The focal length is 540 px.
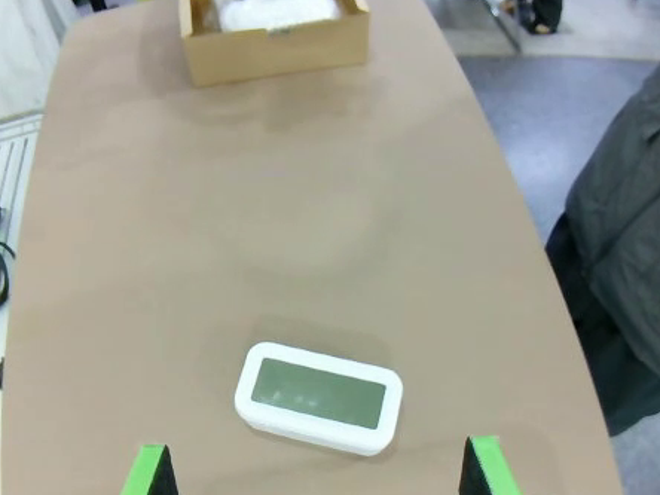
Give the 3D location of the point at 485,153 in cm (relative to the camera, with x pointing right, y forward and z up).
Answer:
(19.0, 64.1, 11.7)

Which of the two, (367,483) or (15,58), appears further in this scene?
(15,58)

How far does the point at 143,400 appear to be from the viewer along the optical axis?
47.6 cm

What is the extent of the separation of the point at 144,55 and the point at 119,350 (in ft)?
1.56

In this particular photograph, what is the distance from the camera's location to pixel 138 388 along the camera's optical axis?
483 mm

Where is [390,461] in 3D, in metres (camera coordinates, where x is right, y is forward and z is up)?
(0.054, 0.447, -0.187)

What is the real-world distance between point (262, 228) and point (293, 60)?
0.26 m

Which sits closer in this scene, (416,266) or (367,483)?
(367,483)

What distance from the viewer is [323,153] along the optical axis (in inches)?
25.15

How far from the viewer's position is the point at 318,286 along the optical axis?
21.37 inches

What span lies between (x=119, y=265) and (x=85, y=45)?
457 mm

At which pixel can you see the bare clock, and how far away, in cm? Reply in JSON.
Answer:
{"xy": [320, 399], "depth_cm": 43.2}

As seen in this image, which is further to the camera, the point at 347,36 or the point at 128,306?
the point at 347,36

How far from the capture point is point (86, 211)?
0.60m

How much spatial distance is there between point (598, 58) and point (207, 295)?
2.42 m

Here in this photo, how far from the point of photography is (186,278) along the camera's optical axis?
548 mm

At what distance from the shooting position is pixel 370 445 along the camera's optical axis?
412 mm

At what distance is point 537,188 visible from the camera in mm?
1794
